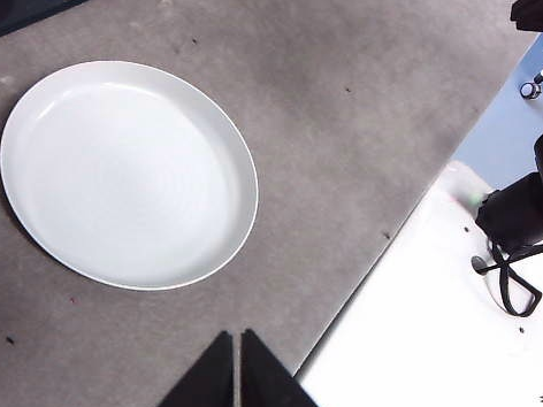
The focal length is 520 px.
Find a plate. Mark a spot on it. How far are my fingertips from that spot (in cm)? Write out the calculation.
Where the fingertips would meet: pixel (241, 345), depth: about 12.3 cm
Plate: pixel (130, 176), depth: about 39.0 cm
Forward = object depth - fingertip depth = 39.0 - 12.3 = 26.7 cm
Right of the fingertips: about -8.1 cm
Down from the fingertips: about -6.2 cm
Total distance = sqrt(forward^2 + right^2 + down^2) = sqrt(26.7^2 + (-8.1)^2 + (-6.2)^2) = 28.6 cm
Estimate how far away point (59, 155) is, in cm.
37.2
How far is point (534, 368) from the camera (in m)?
0.48
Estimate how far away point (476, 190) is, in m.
0.56
